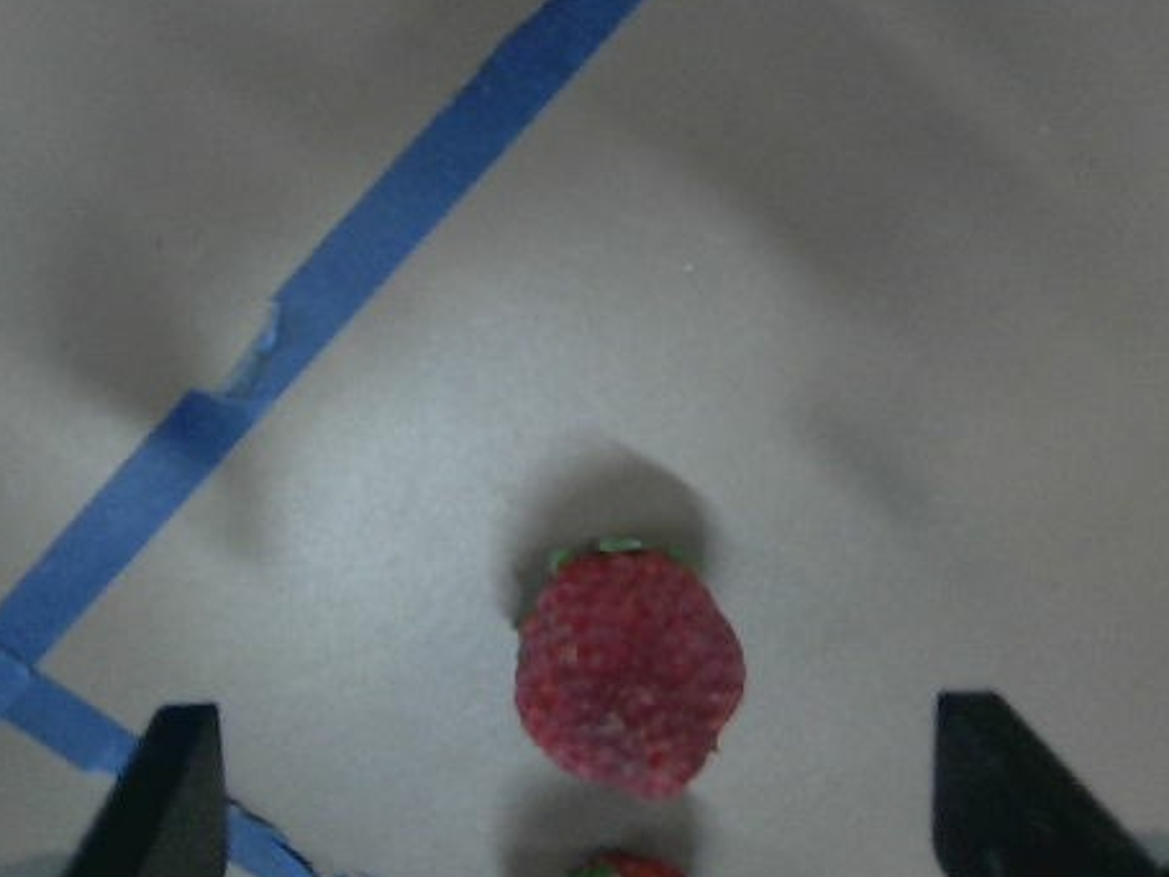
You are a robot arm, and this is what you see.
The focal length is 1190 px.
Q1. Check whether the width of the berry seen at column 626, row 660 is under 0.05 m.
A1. Yes.

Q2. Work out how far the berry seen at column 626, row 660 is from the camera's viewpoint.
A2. 0.151 m.

